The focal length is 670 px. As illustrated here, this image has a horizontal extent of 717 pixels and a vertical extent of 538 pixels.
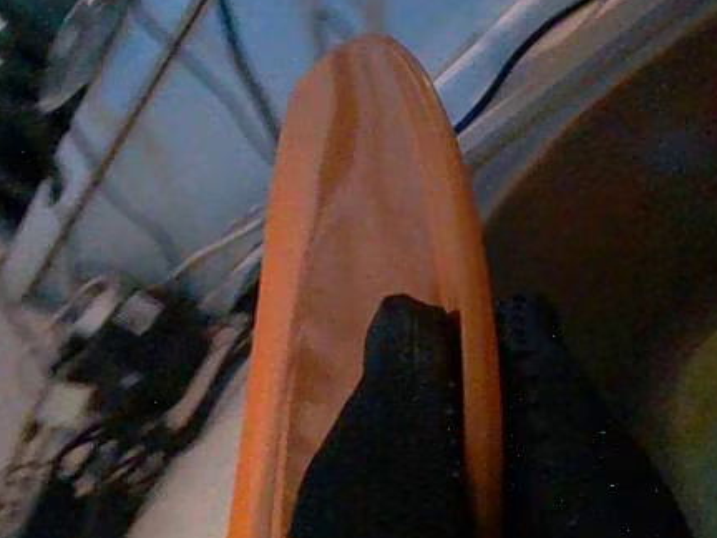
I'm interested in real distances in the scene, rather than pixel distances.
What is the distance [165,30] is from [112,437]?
38.5 cm

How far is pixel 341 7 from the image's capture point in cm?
45.1

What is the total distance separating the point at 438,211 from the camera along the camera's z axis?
0.306 ft

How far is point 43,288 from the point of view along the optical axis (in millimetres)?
901

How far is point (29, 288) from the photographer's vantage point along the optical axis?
0.89 meters

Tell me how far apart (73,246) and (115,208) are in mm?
127

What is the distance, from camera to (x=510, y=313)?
0.08 metres

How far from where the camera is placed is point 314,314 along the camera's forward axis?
0.19 metres

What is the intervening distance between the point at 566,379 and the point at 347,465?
2.5cm

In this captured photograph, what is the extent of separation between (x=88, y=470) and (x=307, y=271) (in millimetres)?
523

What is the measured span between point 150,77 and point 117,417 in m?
0.35

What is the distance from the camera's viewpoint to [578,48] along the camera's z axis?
0.39 metres

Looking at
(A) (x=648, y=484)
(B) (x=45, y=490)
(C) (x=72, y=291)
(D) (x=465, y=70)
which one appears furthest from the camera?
(C) (x=72, y=291)

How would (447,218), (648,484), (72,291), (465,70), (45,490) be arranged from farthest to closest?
(72,291) > (45,490) > (465,70) > (447,218) > (648,484)

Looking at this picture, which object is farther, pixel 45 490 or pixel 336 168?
pixel 45 490

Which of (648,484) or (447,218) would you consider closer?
(648,484)

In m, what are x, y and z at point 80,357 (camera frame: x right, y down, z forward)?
(-0.292, 0.094, 0.730)

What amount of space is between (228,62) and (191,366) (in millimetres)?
356

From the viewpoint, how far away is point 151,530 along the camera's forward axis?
54.2 centimetres

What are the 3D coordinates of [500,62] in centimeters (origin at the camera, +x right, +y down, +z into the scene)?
(9.6, -14.0, 44.1)

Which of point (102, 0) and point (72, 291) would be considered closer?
point (102, 0)

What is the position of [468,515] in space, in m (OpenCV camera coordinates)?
(0.011, 0.024, 0.063)

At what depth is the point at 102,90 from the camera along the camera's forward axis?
573 mm
